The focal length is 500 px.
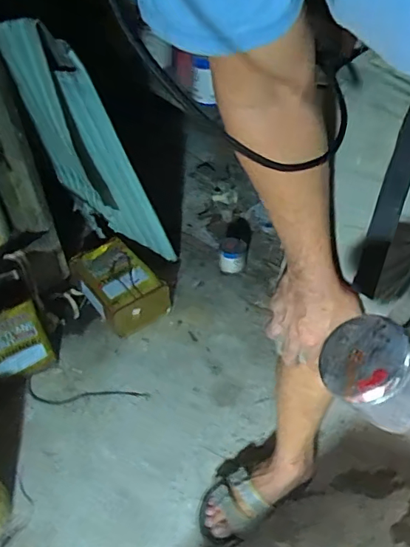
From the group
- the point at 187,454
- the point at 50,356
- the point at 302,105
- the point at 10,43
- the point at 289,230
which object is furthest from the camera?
the point at 50,356

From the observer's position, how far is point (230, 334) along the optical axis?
4.173 ft

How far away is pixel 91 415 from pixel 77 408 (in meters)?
0.04

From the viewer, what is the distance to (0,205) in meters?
1.35

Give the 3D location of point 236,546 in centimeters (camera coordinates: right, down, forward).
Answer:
(6.0, 51.8, 91.6)

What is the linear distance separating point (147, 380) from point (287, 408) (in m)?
0.49

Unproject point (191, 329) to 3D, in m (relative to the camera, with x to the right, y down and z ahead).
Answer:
(-0.035, 0.146, 1.275)

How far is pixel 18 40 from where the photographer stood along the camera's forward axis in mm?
934

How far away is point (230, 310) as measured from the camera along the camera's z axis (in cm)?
134.1

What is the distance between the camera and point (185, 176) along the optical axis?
1753 mm

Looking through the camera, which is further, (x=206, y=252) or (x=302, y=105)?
(x=206, y=252)

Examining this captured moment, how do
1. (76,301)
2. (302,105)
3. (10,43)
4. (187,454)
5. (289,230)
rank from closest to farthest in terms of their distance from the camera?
(302,105) → (289,230) → (10,43) → (187,454) → (76,301)

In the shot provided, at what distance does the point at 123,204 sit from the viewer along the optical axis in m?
1.29

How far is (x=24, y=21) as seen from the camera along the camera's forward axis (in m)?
0.92

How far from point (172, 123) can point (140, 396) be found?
3.338 ft

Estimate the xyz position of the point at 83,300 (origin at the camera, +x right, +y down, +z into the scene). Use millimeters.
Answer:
(-333, 75, 1337)

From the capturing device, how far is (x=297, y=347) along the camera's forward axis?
0.64 metres

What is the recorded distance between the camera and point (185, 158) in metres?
1.83

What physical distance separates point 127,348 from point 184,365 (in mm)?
159

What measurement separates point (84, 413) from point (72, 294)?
35.5cm

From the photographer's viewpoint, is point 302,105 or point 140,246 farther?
point 140,246

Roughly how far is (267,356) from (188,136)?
997mm

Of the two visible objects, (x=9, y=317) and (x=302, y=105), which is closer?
(x=302, y=105)
